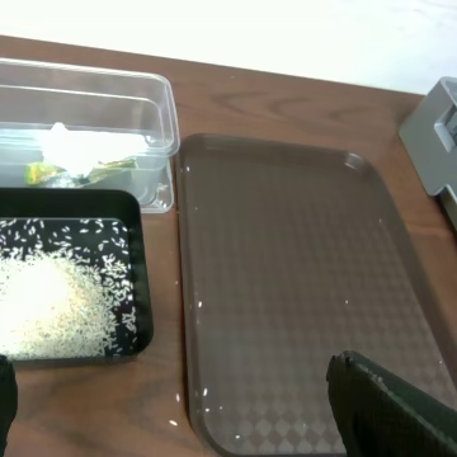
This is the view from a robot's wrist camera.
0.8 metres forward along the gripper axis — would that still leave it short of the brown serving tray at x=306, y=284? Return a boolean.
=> false
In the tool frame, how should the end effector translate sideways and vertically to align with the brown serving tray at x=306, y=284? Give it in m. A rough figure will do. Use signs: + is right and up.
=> +0.16, -0.19
